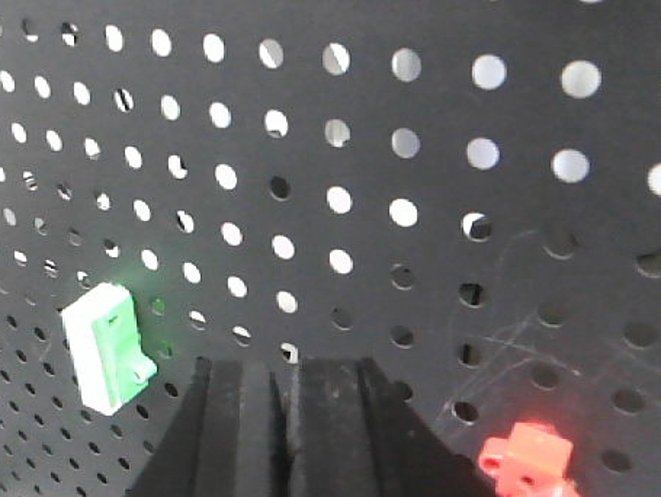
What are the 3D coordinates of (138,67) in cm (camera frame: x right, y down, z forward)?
(-5.1, -4.8, 18.8)

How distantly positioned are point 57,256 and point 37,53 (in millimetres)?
72

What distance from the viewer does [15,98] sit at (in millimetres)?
220

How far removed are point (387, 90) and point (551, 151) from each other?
3.6 centimetres

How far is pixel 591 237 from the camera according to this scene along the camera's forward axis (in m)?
0.151

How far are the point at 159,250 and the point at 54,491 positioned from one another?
0.559ft

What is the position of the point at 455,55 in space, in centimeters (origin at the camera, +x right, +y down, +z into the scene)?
(2.5, -3.9, 14.8)

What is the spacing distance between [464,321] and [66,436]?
198 mm

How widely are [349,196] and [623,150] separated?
61 millimetres

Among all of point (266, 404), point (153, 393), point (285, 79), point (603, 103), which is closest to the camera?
point (266, 404)

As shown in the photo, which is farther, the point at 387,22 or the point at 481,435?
the point at 481,435

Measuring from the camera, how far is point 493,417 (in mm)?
183

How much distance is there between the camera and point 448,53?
14.8cm

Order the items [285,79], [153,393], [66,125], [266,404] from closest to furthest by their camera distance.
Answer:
1. [266,404]
2. [285,79]
3. [66,125]
4. [153,393]

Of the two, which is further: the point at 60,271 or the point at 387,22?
the point at 60,271

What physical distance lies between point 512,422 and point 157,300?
0.365 feet

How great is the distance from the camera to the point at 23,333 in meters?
0.279

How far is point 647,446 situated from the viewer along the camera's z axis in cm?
16.7

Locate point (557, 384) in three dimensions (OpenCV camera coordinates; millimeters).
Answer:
(51, 31, 171)

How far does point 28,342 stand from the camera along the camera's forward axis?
279mm

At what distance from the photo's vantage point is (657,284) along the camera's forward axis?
0.149 metres

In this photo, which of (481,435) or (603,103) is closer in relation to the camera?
(603,103)

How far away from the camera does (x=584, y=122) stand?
5.59 inches
